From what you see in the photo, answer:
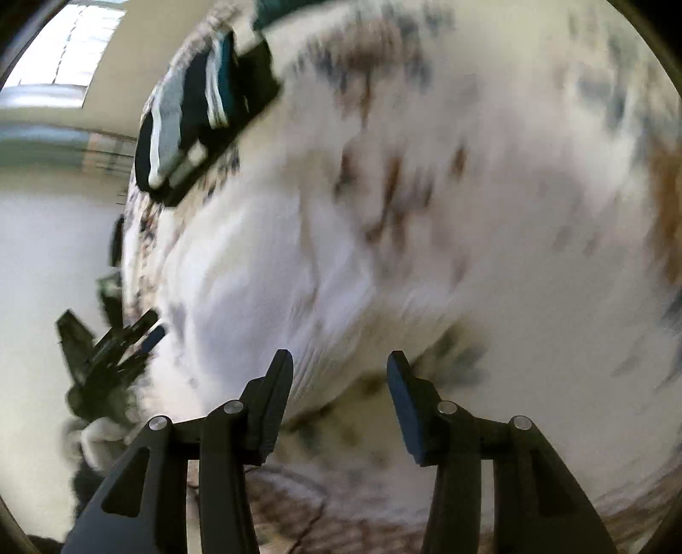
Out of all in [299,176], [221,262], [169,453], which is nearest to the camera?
[169,453]

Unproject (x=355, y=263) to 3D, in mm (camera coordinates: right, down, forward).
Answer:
(13, -20, 196)

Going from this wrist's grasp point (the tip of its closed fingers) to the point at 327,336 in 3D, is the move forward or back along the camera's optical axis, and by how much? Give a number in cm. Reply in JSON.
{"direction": "forward", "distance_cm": 7.9}

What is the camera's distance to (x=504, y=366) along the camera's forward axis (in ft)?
0.443

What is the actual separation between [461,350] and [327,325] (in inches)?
4.12

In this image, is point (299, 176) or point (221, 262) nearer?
point (299, 176)

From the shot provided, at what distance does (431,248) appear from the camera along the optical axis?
6.46 inches

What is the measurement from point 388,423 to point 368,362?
52mm

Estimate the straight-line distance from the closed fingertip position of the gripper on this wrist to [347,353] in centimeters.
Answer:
7.1

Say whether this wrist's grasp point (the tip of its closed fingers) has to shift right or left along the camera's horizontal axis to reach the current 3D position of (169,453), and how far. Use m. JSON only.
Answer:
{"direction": "left", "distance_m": 0.049}

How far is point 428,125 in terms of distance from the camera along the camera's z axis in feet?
0.525

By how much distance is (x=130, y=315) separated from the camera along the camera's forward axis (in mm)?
574

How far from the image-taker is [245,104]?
27.0cm

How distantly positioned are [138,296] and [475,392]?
0.691 meters

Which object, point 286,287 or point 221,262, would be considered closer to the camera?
point 286,287

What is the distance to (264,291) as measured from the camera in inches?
9.76

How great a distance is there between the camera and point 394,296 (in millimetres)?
179

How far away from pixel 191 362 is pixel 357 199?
0.322m

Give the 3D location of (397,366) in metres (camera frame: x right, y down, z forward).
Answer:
(0.023, 0.030, 0.098)

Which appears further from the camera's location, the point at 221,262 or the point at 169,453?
the point at 221,262

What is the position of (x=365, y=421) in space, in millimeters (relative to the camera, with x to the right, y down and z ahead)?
(22, 105, 192)

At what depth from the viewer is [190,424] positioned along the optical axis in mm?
67

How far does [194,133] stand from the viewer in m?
0.283

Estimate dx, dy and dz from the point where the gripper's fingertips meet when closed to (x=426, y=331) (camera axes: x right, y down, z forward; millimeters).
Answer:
(57, -9, 36)

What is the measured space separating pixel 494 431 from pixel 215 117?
40.0 centimetres

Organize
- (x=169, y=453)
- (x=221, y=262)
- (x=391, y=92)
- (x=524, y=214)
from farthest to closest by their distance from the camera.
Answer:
(x=221, y=262) → (x=391, y=92) → (x=524, y=214) → (x=169, y=453)

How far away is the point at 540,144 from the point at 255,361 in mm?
313
